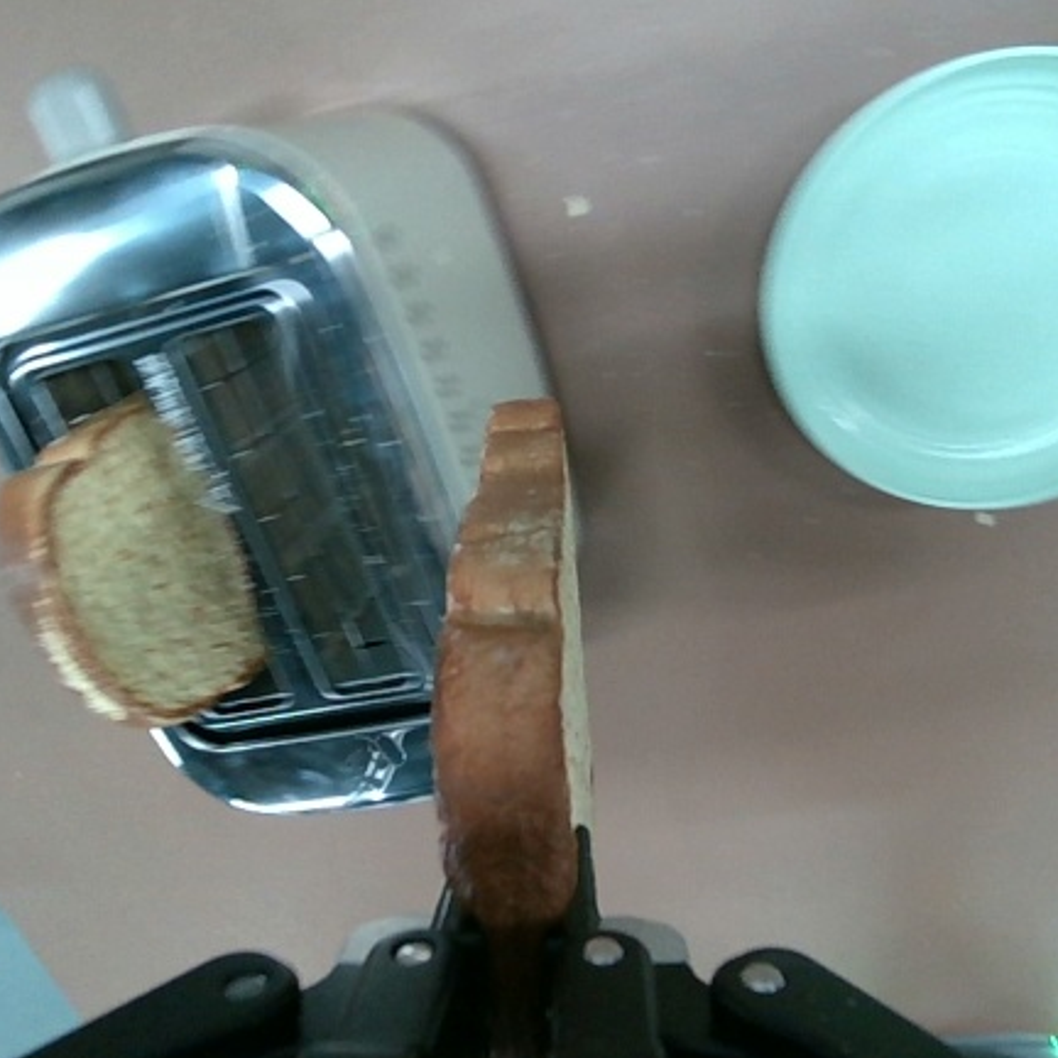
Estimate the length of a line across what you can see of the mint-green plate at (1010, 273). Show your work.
Real span ≈ 19.8 cm
Opposite edges: (1010, 50), (1010, 505)
Apparent span = 505 - 50 = 455 px
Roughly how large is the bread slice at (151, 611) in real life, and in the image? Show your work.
Real span ≈ 10.2 cm
Opposite edges: (50, 447), (210, 706)
Apparent span = √((210 - 50)² + (706 - 447)²) = 304 px
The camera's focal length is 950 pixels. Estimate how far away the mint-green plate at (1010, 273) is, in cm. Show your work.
Depth = focal length × real span / apparent span = 950 × 19.8 / 455 = 41.3 cm
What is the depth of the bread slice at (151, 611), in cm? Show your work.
Depth = focal length × real span / apparent span = 950 × 10.2 / 304 = 31.9 cm
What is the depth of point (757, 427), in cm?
47.1
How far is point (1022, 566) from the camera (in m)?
0.484
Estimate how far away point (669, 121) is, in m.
0.416
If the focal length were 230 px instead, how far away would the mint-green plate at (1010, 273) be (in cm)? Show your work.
Depth = focal length × real span / apparent span = 230 × 19.8 / 455 = 10.0 cm
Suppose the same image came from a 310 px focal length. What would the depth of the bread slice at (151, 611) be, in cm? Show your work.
Depth = focal length × real span / apparent span = 310 × 10.2 / 304 = 10.4 cm
